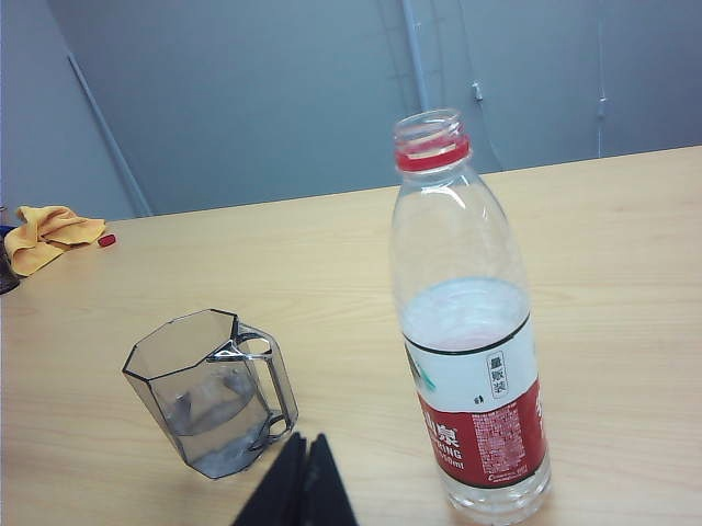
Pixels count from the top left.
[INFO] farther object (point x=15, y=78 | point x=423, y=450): Point x=15, y=78
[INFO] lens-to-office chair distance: No office chair in view
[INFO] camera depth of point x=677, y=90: 1.580 m
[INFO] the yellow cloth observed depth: 0.993 m
